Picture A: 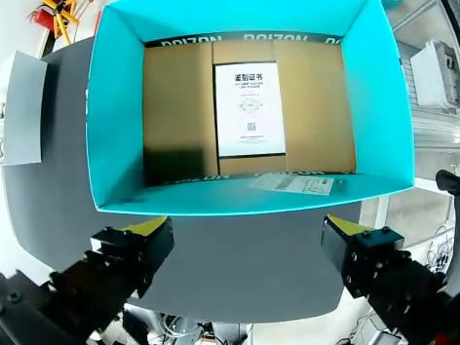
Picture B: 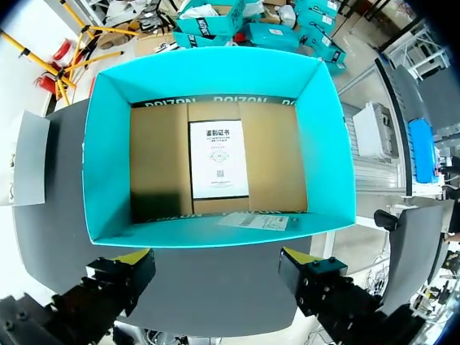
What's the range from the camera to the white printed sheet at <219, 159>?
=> approx. 13.7 inches
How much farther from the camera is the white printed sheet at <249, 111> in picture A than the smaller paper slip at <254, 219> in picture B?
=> 2.9 inches
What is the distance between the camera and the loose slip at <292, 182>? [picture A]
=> approx. 10.5 inches
